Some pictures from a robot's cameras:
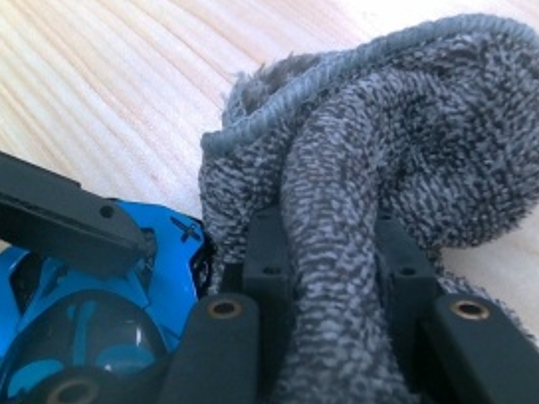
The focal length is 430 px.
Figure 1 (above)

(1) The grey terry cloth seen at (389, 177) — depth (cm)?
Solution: 8.8 centimeters.
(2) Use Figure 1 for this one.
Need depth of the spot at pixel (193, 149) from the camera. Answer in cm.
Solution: Close to 15.3 centimeters.
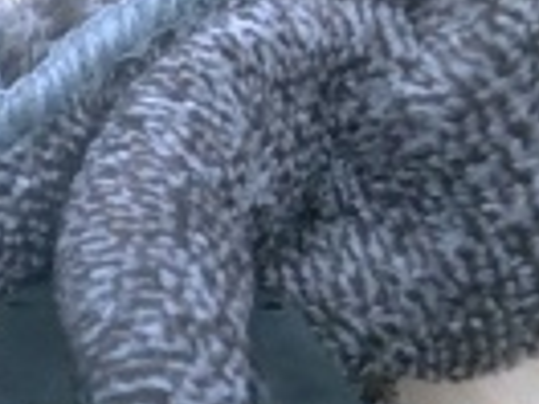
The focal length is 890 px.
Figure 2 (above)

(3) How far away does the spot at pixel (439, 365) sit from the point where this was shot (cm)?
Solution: About 9.9 centimeters from the camera.
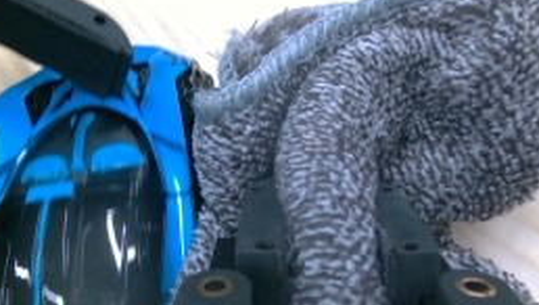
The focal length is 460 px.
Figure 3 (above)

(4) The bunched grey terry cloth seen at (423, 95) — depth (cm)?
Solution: It's roughly 8.7 centimeters from the lens.
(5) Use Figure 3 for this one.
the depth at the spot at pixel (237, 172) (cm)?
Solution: Roughly 9.3 centimeters.
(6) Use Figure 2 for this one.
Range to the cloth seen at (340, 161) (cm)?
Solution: Looks like 9.3 centimeters.
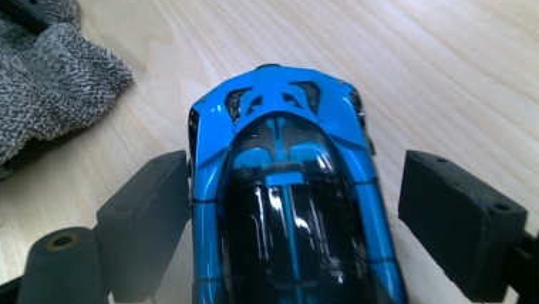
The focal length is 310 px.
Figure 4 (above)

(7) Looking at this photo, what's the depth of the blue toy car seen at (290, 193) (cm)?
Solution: 9.1 centimeters, roughly.
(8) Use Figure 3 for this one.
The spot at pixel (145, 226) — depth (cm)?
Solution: 10.6 centimeters or so.
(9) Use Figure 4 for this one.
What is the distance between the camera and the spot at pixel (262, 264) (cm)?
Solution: 8.5 centimeters or so.
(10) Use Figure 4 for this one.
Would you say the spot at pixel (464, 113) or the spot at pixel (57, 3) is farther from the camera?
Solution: The farther one is the spot at pixel (57, 3).
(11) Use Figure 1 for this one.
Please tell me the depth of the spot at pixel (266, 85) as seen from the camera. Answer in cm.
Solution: Roughly 9.9 centimeters.
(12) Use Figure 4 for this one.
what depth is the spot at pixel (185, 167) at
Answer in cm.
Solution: It's roughly 9.2 centimeters from the lens.
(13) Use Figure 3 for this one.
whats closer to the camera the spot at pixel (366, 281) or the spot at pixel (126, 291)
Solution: The spot at pixel (366, 281) is nearer.
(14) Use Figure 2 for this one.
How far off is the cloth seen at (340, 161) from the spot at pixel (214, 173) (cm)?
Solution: Around 1.5 centimeters, point to point.
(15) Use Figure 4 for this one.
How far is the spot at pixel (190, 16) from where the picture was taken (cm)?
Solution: Depth: 17.9 centimeters.
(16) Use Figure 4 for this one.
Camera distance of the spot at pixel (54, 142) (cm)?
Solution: It's 14.8 centimeters away.
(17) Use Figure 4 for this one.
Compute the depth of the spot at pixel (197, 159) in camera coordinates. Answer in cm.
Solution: 9.9 centimeters from the camera.
